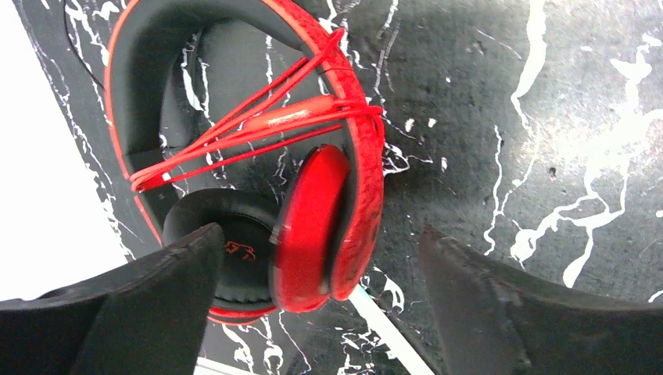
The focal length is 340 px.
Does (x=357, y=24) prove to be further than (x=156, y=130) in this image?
No

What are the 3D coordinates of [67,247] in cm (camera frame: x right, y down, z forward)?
(-24.4, 5.3, 31.6)

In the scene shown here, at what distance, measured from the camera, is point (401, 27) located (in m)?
0.164

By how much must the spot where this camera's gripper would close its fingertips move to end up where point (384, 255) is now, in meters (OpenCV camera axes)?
(0.041, 0.025, 0.075)

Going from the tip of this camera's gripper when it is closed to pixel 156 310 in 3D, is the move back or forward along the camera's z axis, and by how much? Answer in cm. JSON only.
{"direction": "back", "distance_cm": 5.9}

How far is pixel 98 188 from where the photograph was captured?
31.6cm

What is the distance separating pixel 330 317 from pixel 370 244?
0.132 meters

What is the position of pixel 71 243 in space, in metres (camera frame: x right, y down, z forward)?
(-0.242, 0.050, 0.318)

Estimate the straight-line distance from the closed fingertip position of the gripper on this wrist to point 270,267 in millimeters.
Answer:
26

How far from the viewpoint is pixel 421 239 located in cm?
14.7

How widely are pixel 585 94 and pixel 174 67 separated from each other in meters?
0.232

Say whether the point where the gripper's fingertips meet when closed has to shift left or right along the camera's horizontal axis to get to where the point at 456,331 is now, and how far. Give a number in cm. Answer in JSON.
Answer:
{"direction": "right", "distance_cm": 4.4}

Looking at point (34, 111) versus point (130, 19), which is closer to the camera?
point (130, 19)

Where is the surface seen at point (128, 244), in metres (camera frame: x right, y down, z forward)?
(-0.197, 0.054, 0.337)

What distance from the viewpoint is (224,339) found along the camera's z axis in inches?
13.50

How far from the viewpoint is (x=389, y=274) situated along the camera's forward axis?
0.229m

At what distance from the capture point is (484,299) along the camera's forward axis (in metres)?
0.088

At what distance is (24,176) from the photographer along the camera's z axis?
28.4 centimetres

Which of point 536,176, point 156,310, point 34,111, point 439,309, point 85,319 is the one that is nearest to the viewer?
point 85,319

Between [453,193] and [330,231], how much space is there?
0.082m

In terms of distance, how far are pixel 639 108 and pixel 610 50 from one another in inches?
1.13

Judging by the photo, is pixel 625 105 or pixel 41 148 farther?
pixel 41 148

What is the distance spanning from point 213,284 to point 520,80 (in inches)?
6.39

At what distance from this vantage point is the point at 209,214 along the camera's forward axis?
7.62 inches

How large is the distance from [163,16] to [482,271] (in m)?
0.187

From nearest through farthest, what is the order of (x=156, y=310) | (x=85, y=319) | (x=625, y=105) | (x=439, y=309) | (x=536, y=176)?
1. (x=85, y=319)
2. (x=156, y=310)
3. (x=439, y=309)
4. (x=625, y=105)
5. (x=536, y=176)

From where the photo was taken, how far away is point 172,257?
102mm
